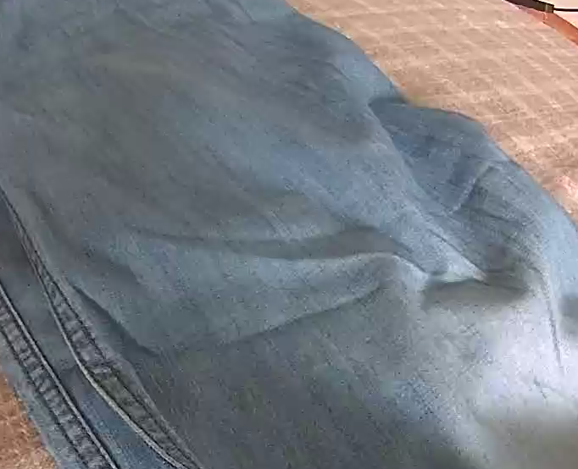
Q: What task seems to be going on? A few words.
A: Probably handling or folding laundry
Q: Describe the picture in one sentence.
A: A wrinkled blue denim garment, which looks like a pair of jeans, lies on a beige surface with a pale grid pattern.
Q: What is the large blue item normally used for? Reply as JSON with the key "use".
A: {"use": "wearing as clothing"}
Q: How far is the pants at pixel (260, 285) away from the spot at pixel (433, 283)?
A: 6.4 centimeters
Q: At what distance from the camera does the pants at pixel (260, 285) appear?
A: 18.8 centimeters
